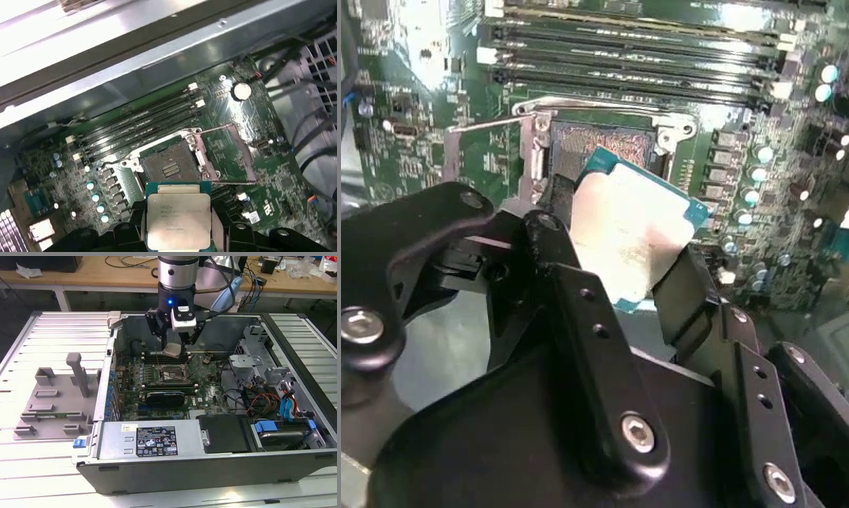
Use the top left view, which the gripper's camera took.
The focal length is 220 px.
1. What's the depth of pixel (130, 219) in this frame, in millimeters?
119mm
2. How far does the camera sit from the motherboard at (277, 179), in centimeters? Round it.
27cm
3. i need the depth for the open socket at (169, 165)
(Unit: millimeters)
258mm
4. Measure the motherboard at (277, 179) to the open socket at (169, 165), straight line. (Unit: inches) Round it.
5in
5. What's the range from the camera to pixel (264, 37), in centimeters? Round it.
22cm
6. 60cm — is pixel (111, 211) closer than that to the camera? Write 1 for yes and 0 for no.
1
